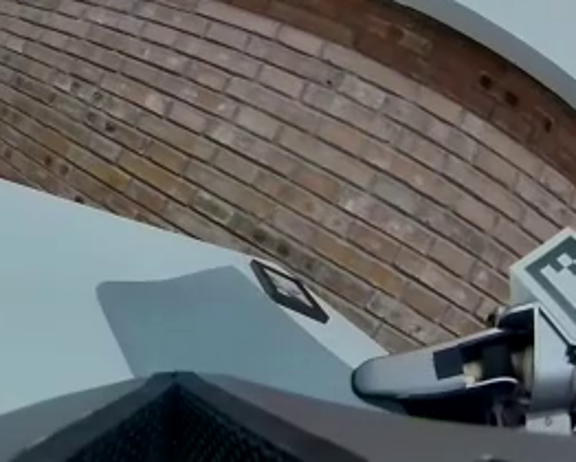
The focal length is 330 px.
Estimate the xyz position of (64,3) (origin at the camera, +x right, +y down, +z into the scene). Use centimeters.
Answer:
(-65.8, -74.2, 74.8)

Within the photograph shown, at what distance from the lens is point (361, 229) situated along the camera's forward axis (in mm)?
796

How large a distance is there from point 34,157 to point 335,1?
967mm

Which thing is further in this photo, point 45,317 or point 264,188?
point 264,188

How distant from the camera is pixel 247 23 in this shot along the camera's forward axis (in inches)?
29.84

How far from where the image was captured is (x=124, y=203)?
79.5 cm

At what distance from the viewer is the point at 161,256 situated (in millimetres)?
431

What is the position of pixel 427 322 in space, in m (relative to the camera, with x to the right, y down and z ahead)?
(0.334, 0.213, 0.811)

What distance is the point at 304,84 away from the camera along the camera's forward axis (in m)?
0.77

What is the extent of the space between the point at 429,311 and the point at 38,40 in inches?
53.91

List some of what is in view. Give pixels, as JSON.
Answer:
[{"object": "notebook", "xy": [194, 322]}]

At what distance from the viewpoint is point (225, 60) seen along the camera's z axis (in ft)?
2.51

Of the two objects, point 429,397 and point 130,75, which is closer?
point 429,397

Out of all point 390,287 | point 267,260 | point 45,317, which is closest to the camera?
point 45,317

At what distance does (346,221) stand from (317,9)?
51.8 centimetres

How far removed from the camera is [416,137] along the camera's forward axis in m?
0.78

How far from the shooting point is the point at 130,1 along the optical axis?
75.0cm

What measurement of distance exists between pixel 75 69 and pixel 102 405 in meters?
1.03
